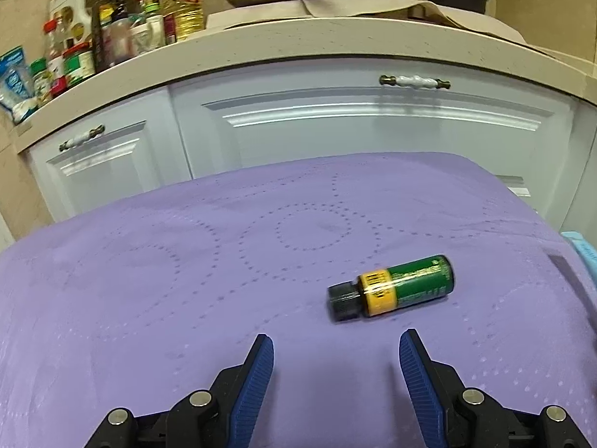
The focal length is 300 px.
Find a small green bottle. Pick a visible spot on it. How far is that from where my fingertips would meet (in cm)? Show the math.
Where the fingertips would meet: pixel (335, 344), depth ~ 13.1 cm
Small green bottle: pixel (378, 292), depth ~ 15.4 cm
Ahead = object depth - fingertip depth = 15.4 - 13.1 = 2.3 cm
Right of the fingertips ~ 2.2 cm
Down from the fingertips ~ -2.2 cm
Distance = sqrt(ahead**2 + right**2 + down**2) = sqrt(2.3**2 + 2.2**2 + (-2.2)**2) = 3.9 cm
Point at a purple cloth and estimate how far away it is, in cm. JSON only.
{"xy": [126, 303], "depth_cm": 17.4}
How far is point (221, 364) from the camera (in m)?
0.144
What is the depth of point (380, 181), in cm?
27.7
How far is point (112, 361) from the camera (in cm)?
14.0
